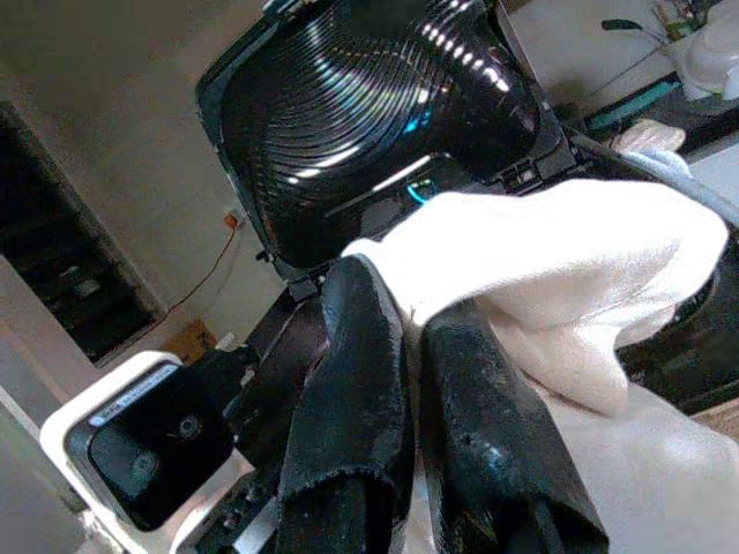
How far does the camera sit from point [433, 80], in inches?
24.1 inches
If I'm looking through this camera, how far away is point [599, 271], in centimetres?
8.6 centimetres
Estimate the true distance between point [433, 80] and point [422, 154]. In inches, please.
3.8 inches
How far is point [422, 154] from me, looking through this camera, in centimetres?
65.7 centimetres
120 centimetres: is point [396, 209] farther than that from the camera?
no
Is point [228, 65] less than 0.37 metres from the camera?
no
